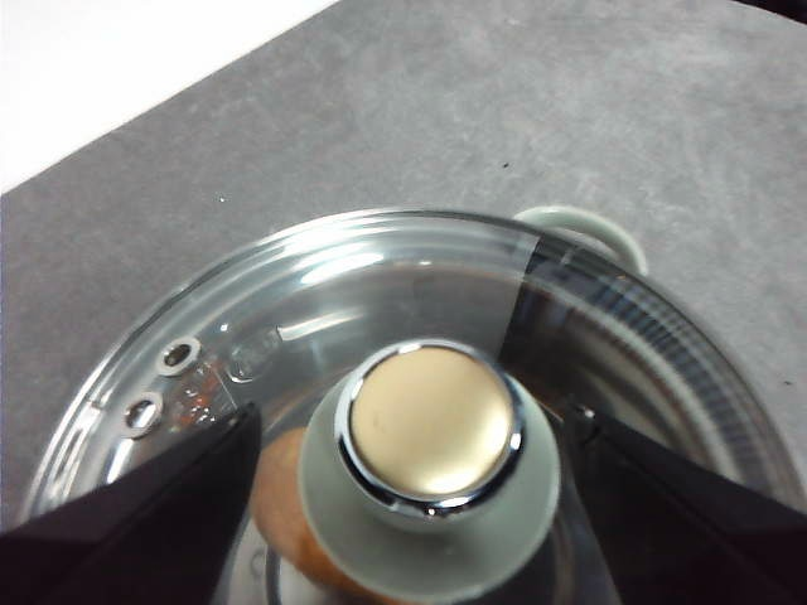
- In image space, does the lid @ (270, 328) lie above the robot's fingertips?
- Yes.
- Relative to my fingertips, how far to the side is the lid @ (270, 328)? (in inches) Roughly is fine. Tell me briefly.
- My estimate is 2 inches left.
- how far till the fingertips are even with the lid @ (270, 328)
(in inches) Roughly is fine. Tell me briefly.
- 4 inches forward.
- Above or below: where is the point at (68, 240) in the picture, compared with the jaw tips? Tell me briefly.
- The point at (68, 240) appears above the jaw tips in the picture.
